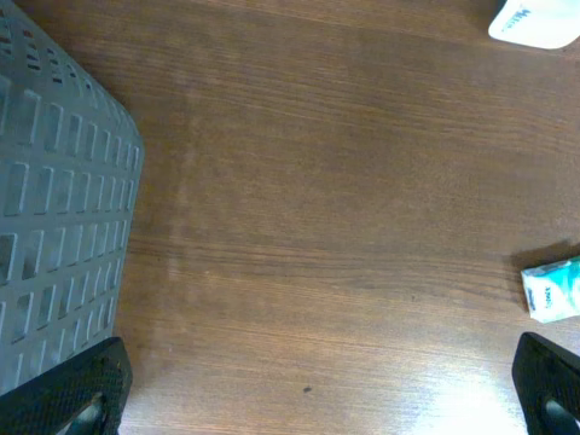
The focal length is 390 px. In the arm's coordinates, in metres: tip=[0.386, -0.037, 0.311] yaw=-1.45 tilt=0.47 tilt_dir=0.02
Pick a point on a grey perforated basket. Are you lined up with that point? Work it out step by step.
Grey perforated basket: pixel (40, 139)
Spot straight below the gripper: (309, 253)
Error right in the image ≈ -0.149 m
Error up in the image ≈ 0.076 m
Image right, in the arm's axes = (cos(yaw), sin(yaw)) = (cos(-1.45), sin(-1.45)) = (0.121, -0.993)
Image up, in the arm's axes = (-sin(yaw), cos(yaw)) = (0.993, 0.121)
Move = error right * image right + error up * image up = -0.149 * (0.121, -0.993) + 0.076 * (0.993, 0.121) = (0.057, 0.157) m
New position = tip + move = (0.386, -0.037) + (0.057, 0.157) = (0.443, 0.120) m
Distance to move = sqrt(0.057^2 + 0.157^2) = 0.167 m
Lined up (within 0.02 m)? 0.167 >= 0.02, so no
